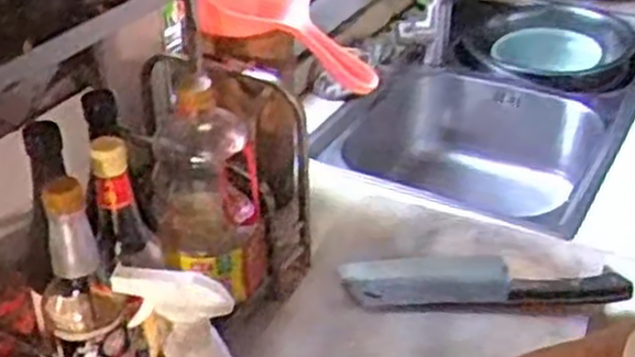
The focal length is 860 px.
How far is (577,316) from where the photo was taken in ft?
2.881

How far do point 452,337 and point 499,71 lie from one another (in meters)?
0.692

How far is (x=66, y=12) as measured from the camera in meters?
0.685

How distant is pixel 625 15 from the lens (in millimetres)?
1618

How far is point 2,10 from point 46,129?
0.125m

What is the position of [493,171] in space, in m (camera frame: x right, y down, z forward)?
(0.294, -0.011, 1.451)

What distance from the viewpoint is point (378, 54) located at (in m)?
1.393

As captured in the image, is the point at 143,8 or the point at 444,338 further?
the point at 444,338

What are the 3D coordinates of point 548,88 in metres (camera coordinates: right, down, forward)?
(0.372, -0.145, 1.396)

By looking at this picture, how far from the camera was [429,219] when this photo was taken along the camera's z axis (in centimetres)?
103.4

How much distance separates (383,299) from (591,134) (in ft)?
2.038

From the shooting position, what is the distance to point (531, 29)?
5.161ft

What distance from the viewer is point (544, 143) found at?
1.403 metres

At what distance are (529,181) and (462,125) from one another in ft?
0.474

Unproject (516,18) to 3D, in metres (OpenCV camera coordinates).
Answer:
(0.365, -0.294, 1.585)

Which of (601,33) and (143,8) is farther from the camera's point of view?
(601,33)

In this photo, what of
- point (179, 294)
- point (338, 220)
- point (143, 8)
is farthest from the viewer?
point (338, 220)

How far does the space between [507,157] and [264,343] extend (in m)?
0.737

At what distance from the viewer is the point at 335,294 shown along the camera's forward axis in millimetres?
907

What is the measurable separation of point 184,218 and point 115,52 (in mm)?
222

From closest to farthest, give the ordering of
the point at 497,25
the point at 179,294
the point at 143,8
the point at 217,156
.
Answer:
1. the point at 179,294
2. the point at 143,8
3. the point at 217,156
4. the point at 497,25

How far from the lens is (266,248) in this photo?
2.982 ft

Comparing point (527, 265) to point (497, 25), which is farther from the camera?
point (497, 25)
